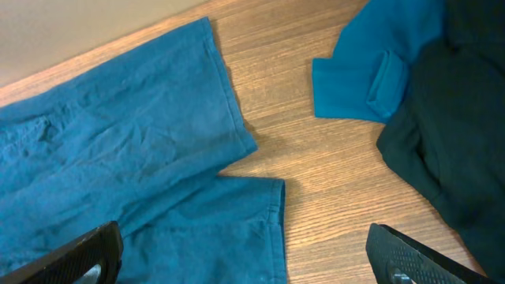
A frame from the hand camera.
the blue fabric @ <360, 79> horizontal side vs hand = right
distance from camera to the blue fabric @ <360, 79> = 30.3 centimetres
Aim at the blue fabric @ <360, 79> image vertical direction = up
